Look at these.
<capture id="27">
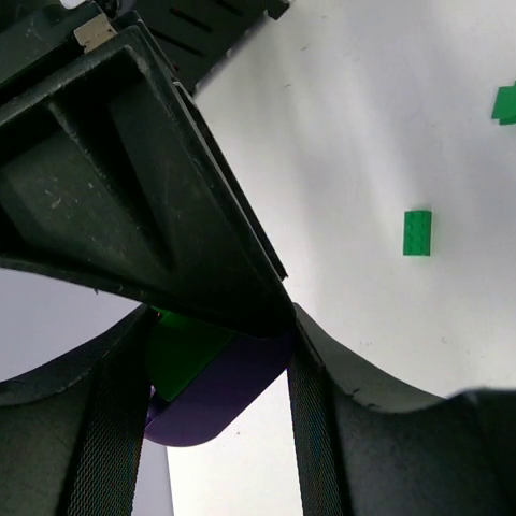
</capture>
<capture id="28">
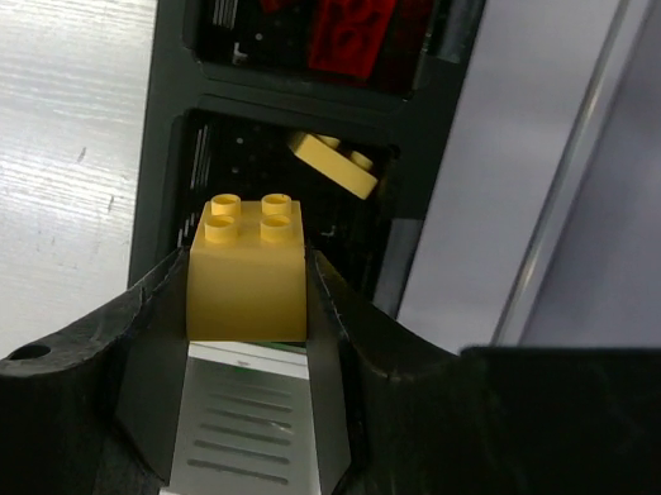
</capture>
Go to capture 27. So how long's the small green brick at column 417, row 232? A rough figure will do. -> It comes to about 0.03 m.
